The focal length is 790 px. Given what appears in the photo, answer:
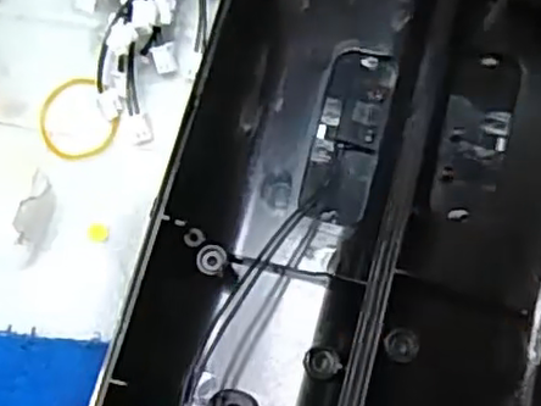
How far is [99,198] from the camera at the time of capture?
273mm

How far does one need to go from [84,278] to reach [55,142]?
51mm

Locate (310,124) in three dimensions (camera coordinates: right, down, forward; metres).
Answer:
(0.014, -0.027, 0.267)

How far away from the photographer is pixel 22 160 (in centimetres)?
27.7

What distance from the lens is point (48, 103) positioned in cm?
28.1

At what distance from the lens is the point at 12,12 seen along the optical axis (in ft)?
0.972

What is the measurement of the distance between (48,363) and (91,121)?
0.085 m

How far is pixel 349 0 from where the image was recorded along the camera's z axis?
0.898ft

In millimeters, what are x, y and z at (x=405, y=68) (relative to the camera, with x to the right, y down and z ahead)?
(46, -46, 266)

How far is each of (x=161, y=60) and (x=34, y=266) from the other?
0.083 meters

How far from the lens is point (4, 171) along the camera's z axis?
0.277 m

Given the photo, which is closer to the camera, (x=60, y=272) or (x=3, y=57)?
(x=60, y=272)

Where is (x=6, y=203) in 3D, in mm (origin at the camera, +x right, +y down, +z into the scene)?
(-91, 0, 273)

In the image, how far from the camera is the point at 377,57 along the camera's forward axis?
270 millimetres

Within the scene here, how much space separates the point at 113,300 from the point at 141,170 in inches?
1.82

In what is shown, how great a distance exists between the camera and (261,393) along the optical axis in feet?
0.797

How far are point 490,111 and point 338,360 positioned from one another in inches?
3.89

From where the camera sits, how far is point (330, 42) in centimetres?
27.4

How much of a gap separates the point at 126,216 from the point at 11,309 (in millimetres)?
48

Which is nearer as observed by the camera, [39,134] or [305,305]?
[305,305]
